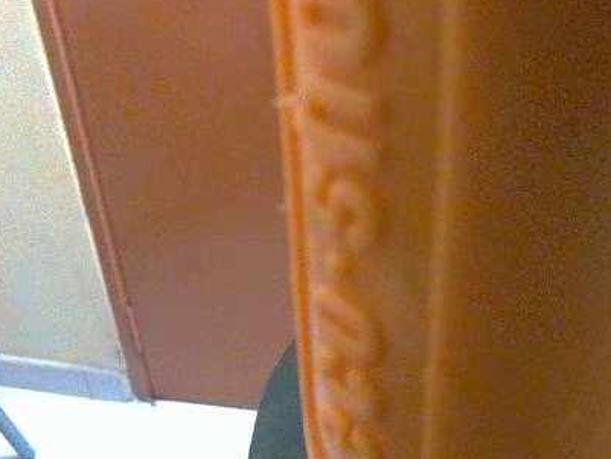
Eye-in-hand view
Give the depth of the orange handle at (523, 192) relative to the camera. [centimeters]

around 5.0 centimetres

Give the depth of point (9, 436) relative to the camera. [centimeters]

around 123.5 centimetres

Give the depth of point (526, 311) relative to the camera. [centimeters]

around 5.4 centimetres

